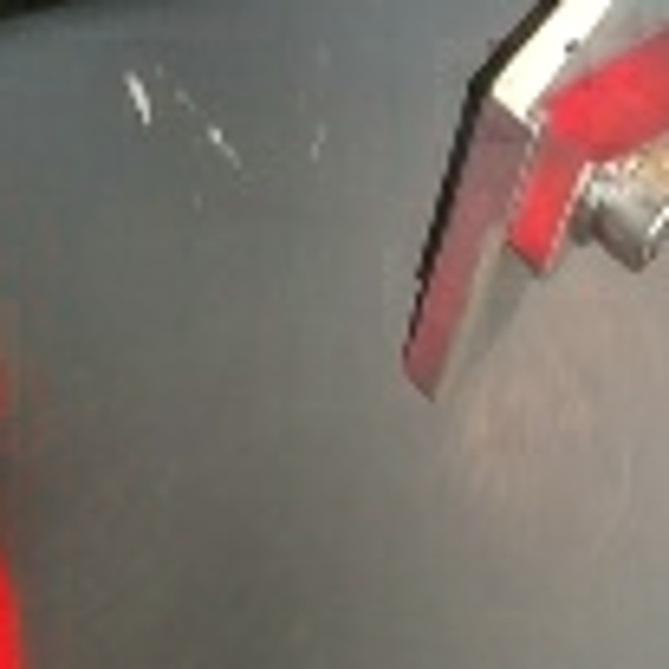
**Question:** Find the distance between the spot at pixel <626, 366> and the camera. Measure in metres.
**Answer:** Around 0.293 meters

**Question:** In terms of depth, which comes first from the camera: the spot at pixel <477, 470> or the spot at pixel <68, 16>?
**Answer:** The spot at pixel <477, 470>

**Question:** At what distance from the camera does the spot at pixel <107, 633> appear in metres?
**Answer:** Around 0.247 meters

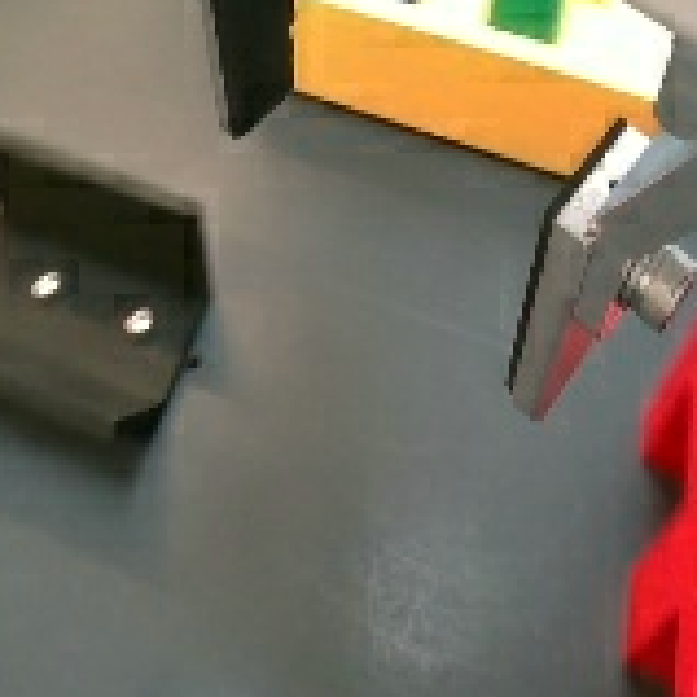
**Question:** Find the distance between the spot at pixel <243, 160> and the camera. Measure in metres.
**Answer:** Around 0.384 meters

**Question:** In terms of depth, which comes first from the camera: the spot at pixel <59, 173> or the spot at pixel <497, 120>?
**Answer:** The spot at pixel <59, 173>

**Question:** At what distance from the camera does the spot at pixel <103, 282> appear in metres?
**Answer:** Around 0.338 meters

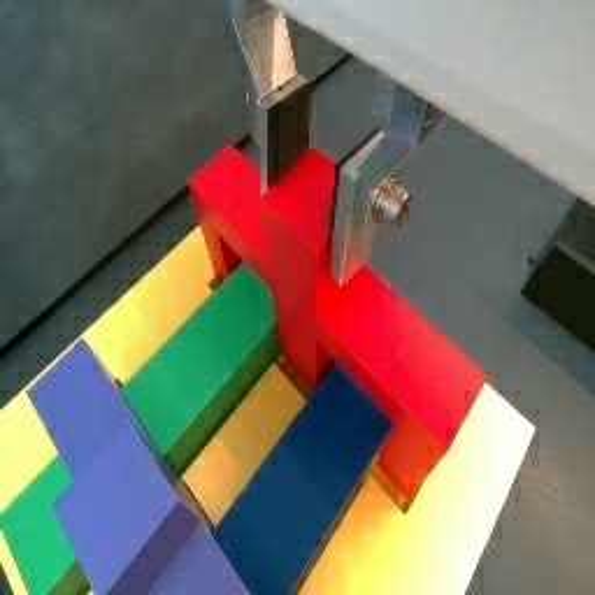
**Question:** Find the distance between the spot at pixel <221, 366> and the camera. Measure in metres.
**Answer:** Around 0.190 meters

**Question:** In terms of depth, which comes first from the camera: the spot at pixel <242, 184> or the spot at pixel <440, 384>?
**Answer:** The spot at pixel <440, 384>

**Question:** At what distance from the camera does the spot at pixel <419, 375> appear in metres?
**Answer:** Around 0.149 meters

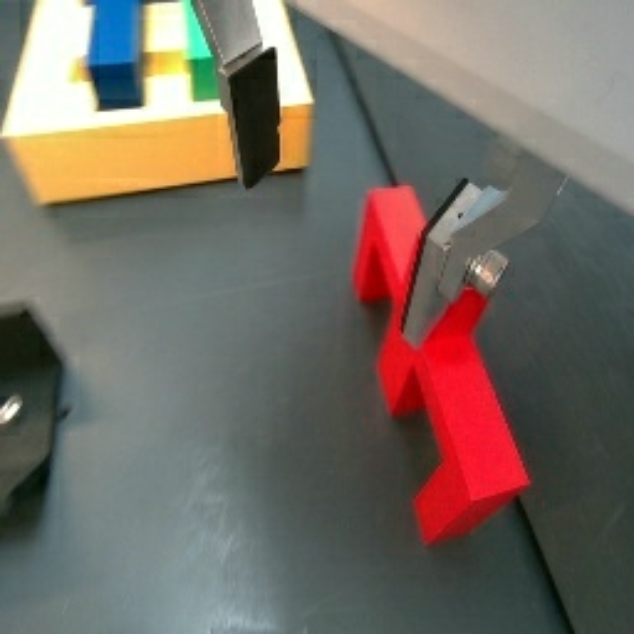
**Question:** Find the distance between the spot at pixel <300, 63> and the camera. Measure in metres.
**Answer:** Around 0.449 meters

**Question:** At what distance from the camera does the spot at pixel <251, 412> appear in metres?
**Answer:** Around 0.254 meters

